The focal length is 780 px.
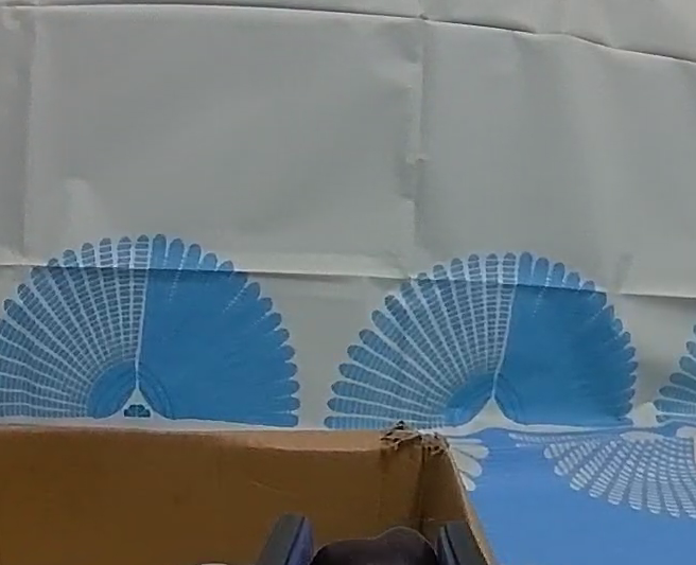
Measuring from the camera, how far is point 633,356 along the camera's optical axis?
0.68 meters

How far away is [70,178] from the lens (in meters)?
0.62

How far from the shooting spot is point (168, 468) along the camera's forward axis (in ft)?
1.31

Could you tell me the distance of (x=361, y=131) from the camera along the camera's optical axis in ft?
2.14

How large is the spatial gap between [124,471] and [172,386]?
0.816 ft

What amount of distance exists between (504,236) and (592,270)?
86 millimetres

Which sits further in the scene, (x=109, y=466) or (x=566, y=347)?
(x=566, y=347)

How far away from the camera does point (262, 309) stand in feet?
2.13

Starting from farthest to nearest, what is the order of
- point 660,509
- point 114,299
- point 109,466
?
1. point 114,299
2. point 660,509
3. point 109,466

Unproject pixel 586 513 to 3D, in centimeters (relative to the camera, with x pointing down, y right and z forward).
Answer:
(16.8, 17.5, 54.9)

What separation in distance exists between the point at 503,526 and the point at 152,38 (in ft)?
1.55

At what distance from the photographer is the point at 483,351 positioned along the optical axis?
66.9 cm

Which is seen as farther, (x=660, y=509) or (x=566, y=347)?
(x=566, y=347)

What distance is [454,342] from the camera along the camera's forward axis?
666 millimetres

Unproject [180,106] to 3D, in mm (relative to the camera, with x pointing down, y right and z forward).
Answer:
(-145, -136, 632)

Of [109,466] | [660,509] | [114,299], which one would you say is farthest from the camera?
[114,299]

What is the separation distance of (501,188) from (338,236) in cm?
14.4

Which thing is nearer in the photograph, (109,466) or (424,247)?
(109,466)

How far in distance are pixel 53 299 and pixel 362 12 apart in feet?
1.15

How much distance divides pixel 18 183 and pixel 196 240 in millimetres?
160

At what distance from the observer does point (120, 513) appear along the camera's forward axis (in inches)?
16.08

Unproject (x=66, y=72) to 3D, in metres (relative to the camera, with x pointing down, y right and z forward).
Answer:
(-0.178, -0.234, 0.619)

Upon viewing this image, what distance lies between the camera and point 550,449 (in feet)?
2.10
